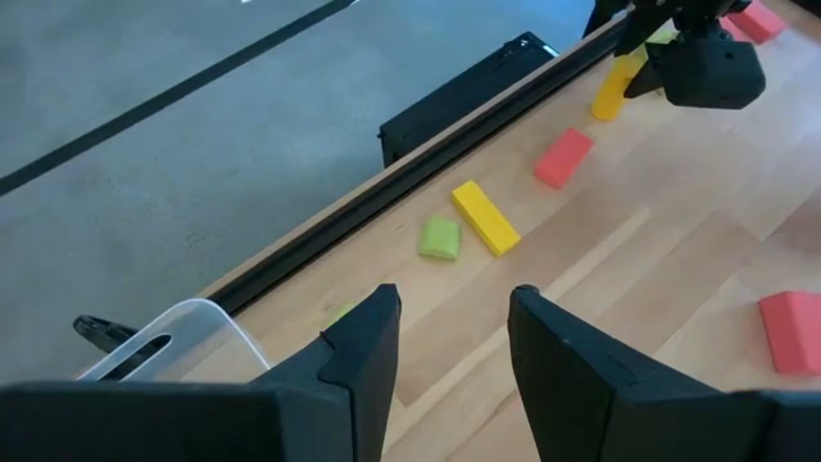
Which way does the red block seen at (562, 158) travel if it's shoved outward, away from the photo's middle, left or right?
Right
Pushing the red block seen at (562, 158) from its right side in the image, would it travel toward the edge or the middle of the photo?
The middle
